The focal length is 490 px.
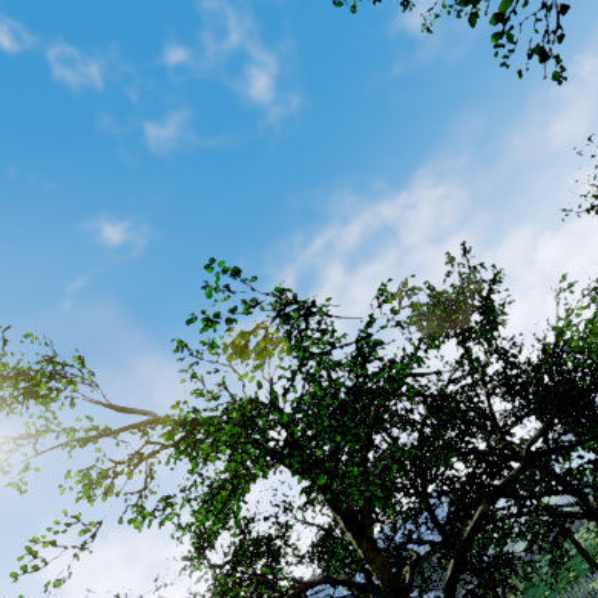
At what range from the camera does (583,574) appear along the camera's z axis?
92.3 feet

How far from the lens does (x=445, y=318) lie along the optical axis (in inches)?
547

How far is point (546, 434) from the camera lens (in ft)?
49.5

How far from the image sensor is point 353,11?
26259 millimetres

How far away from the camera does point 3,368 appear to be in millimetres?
9934

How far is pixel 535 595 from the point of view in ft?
101

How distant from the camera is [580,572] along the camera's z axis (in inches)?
1132
